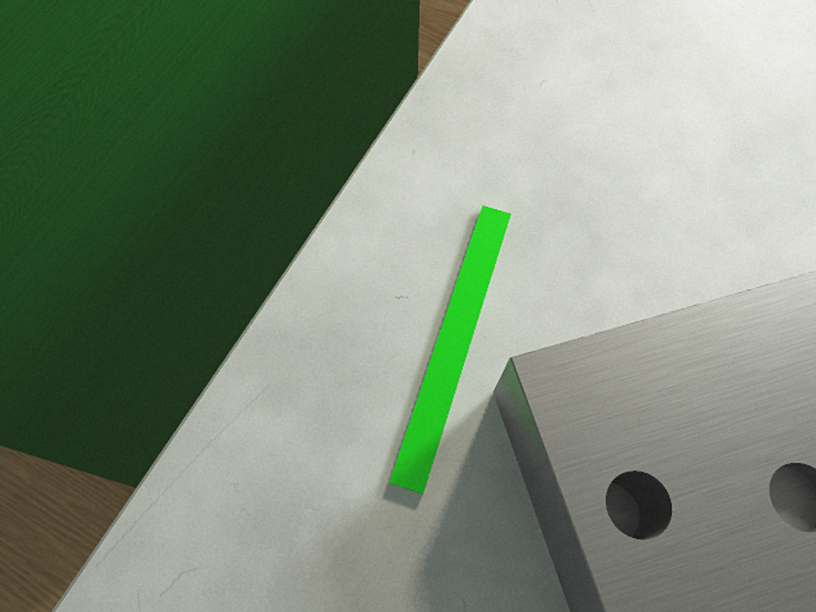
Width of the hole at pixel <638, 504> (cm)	2.1
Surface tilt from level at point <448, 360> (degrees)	0
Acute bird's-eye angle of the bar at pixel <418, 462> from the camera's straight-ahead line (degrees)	18
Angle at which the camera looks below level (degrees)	68
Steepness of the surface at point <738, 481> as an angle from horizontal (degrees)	0
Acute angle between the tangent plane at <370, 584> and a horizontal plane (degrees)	0
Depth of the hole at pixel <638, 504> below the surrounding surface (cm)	3.1
